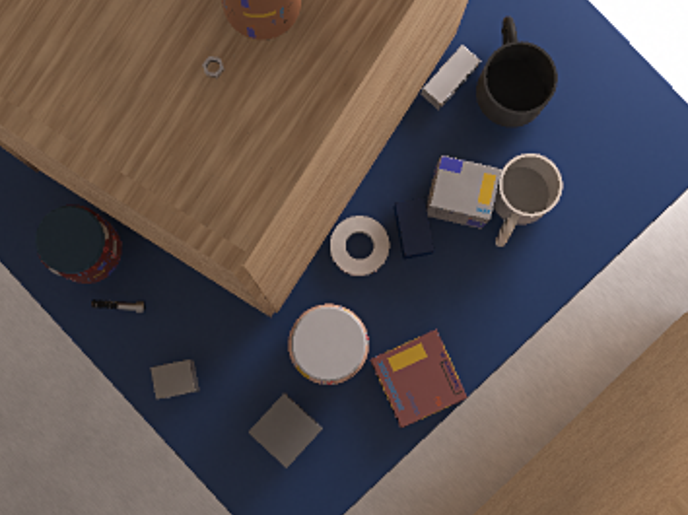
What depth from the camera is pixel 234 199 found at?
0.97 m

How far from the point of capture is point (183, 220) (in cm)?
97.0

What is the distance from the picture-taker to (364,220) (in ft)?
5.29

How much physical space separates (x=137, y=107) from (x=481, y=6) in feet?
2.51

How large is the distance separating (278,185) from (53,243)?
593mm

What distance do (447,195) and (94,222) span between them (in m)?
0.38

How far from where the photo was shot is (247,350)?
5.309 feet

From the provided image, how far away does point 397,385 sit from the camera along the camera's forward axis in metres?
1.59

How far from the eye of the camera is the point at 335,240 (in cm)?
161.1

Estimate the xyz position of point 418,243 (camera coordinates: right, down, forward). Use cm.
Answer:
(8.2, -1.5, 158.9)

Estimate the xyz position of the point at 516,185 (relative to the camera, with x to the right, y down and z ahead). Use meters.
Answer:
(0.195, -0.082, 1.634)

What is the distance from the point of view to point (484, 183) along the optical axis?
155.1 cm

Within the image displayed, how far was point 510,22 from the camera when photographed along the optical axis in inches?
62.43

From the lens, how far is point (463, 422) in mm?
2449

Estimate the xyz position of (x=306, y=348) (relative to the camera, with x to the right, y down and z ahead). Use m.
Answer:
(-0.039, 0.095, 1.497)
